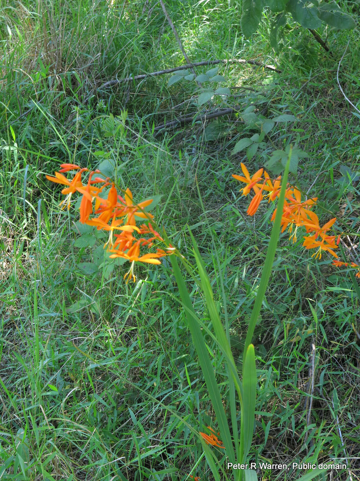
Q: Work out how far the curved flower stalk located at 114,217 is from the camera's viewpoint. Round it.
A: 59 cm
Q: 2.2 cm: is the orange flower located at 135,258 wider than that?
A: yes
Q: how far apart the curved flower stalk located at 114,217 and the tall grass blade located at 268,259
Round it.
A: 16 cm
Q: Tell which is farther away: the orange flower located at 135,258 or the serrated green leaf located at 335,16.
A: the serrated green leaf
